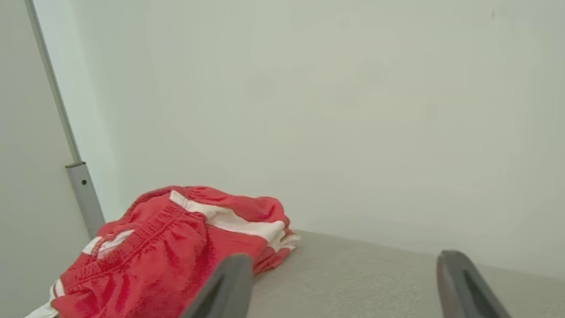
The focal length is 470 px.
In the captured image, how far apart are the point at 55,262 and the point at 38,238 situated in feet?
0.221

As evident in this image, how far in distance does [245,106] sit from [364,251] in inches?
16.08

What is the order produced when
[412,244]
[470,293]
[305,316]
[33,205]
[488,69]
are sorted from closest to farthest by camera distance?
[470,293], [305,316], [488,69], [412,244], [33,205]

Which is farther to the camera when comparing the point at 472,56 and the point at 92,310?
the point at 472,56

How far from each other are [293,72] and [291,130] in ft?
0.299

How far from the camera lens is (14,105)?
1.083m

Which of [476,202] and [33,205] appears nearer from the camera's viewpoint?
[476,202]

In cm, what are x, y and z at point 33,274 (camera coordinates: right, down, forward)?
(-55.9, 26.6, 111.0)

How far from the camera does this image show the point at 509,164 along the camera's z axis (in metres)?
0.529

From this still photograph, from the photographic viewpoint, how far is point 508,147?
1.729ft

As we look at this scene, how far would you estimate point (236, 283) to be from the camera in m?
0.098

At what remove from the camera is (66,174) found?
3.795 ft

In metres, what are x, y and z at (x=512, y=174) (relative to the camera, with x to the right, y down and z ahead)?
(0.275, 0.017, 0.529)

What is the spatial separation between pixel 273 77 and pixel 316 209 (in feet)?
0.731

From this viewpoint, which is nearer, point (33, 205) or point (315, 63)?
point (315, 63)

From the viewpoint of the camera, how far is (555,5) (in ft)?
1.529

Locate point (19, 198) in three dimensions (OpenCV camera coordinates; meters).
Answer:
(-0.565, 0.090, 1.090)

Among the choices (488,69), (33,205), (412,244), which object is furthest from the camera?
(33,205)

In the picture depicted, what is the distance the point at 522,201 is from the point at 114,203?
0.999m

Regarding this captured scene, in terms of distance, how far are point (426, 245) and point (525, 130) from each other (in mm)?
215

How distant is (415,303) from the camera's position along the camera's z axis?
0.363 meters

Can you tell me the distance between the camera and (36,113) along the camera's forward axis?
3.642ft

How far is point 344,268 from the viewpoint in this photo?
1.487 ft
